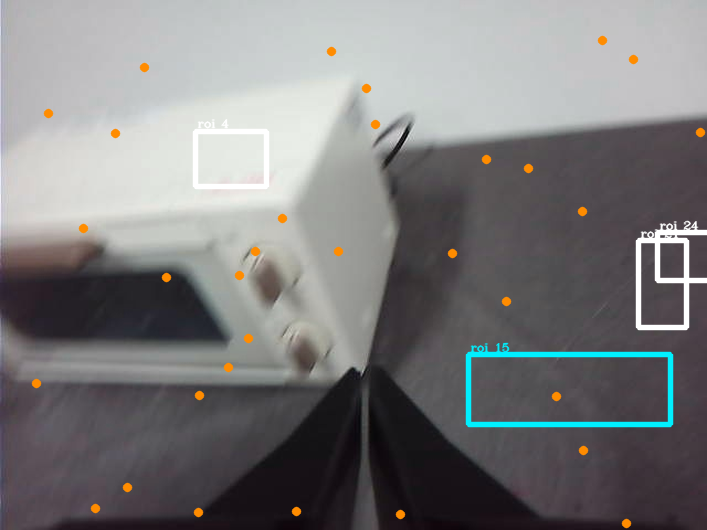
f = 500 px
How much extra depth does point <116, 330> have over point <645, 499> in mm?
114 mm
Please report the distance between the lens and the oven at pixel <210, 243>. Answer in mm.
321 mm
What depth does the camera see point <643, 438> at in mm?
339 mm
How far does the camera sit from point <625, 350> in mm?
394 mm
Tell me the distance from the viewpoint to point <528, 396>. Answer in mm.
382 mm
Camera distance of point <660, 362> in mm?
380 mm
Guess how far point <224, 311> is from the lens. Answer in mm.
369 mm
